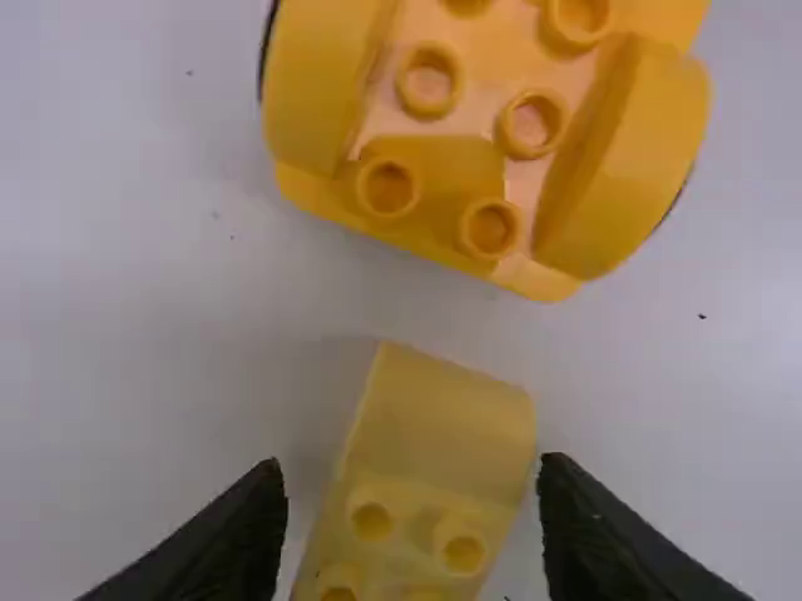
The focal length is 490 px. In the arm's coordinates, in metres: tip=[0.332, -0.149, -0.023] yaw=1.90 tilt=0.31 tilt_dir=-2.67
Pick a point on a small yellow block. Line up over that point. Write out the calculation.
Small yellow block: pixel (440, 431)
Spot straight below the gripper: (414, 482)
Gap right in the picture ≈ 0.005 m
Gap up in the picture ≈ 0.013 m
Picture right, in the arm's axes = (cos(yaw), sin(yaw)) = (cos(1.90), sin(1.90)) = (-0.323, 0.946)
Picture up, in the arm's axes = (-sin(yaw), cos(yaw)) = (-0.946, -0.323)
Move = gap right × picture right + gap up × picture up = 0.005 × (-0.323, 0.946) + 0.013 × (-0.946, -0.323) = (-0.014, 0.001) m
New position = tip + move = (0.332, -0.149) + (-0.014, 0.001) = (0.318, -0.148) m
Distance to move = √((-0.014)² + 0.001²) = 0.014 m
Lined up already (within 0.02 m)? 0.014 < 0.02, so yes
